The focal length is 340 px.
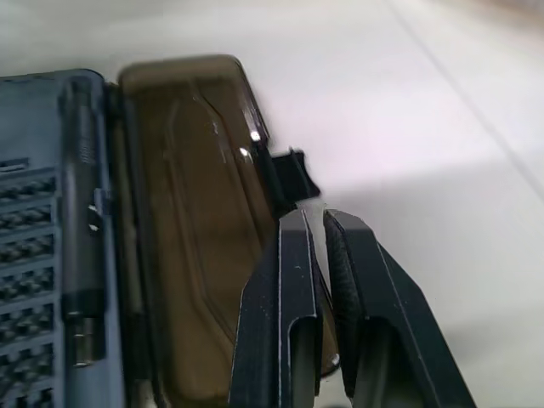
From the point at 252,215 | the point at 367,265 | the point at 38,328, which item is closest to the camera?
the point at 367,265

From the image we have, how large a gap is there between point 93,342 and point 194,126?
0.422 ft

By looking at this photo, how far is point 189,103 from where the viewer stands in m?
0.21

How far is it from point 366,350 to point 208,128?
0.17 meters

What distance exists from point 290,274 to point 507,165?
0.749 feet

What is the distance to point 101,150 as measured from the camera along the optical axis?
177 mm

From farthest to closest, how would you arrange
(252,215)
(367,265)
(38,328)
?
(252,215), (38,328), (367,265)

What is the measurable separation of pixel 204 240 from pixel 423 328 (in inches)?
4.94

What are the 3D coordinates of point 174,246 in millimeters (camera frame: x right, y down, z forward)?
(-46, 21, 165)

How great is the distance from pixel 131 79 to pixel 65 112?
0.05 metres

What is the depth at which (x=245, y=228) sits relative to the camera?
17.5 centimetres

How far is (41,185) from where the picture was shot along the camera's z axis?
16.6 centimetres

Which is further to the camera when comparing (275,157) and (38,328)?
(275,157)

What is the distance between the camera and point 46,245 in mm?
151

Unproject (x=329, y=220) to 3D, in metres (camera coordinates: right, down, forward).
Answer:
(0.016, 0.004, 0.088)

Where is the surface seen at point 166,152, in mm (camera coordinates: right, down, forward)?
(-59, -30, 194)

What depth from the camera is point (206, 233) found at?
0.17 m

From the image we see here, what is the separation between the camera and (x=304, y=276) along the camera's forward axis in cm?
6.7

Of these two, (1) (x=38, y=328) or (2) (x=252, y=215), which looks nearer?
(1) (x=38, y=328)

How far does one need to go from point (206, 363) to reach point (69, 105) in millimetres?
155

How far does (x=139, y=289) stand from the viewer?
0.15 m

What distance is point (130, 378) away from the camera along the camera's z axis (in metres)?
0.13

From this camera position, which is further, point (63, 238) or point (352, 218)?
point (63, 238)
